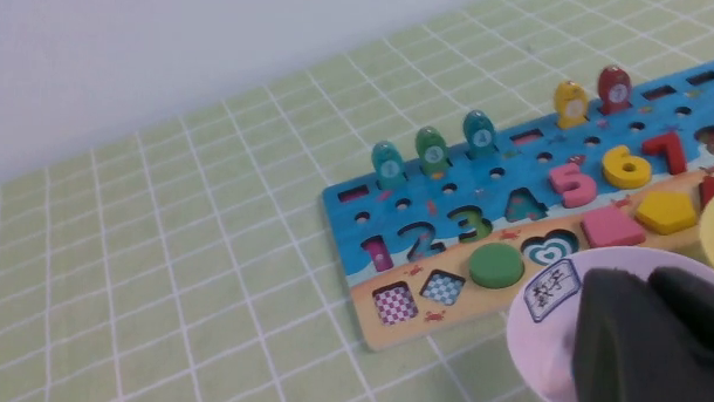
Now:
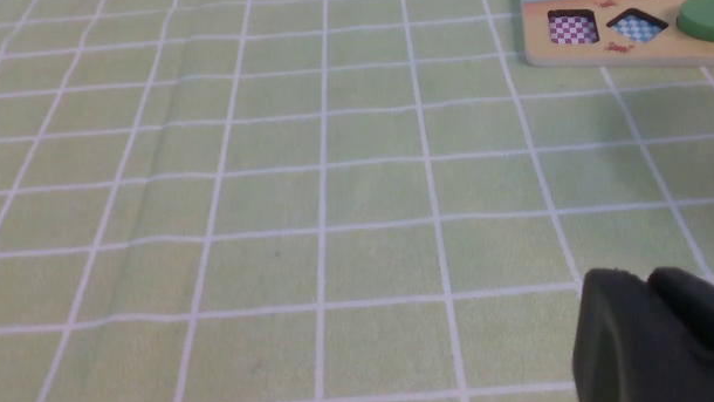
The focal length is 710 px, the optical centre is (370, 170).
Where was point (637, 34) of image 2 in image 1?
[445, 293]
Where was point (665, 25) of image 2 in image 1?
[463, 279]
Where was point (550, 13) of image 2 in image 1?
[374, 292]
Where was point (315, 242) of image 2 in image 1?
out of view
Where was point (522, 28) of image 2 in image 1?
[357, 313]
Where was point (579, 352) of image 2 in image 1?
on the gripper
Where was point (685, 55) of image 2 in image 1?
[484, 308]
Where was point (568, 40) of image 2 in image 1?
[395, 315]
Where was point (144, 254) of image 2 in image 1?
out of view
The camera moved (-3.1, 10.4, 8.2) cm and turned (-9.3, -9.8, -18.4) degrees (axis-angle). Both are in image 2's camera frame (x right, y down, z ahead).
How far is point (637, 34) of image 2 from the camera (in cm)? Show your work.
Same point in image 1: (445, 293)
Lens distortion: small
Corrected for the turn = (445, 293) rotated by (9.3, 9.8, 18.4) degrees = (542, 217)
Disparity in y = 217 - 34 = 183 px
Pixels from centre = 217 - 170 = 47 px
Depth = (focal length * move down - pixels from centre * move ahead) / disparity = (710 * 10.4 - 47 * 8.2) / 183 = (7384 - 385.4) / 183 = 6998.6 / 183 = 38.2 cm
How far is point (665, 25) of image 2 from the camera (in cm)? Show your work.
Same point in image 1: (463, 279)
Lens distortion: small
Corrected for the turn = (463, 279) rotated by (9.3, 9.8, 18.4) degrees = (564, 210)
Disparity in y = 210 - 25 = 185 px
Pixels from centre = 210 - 170 = 40 px
Depth = (focal length * move down - pixels from centre * move ahead) / disparity = (710 * 10.4 - 40 * 8.2) / 185 = (7384 - 328) / 185 = 7056 / 185 = 38.1 cm
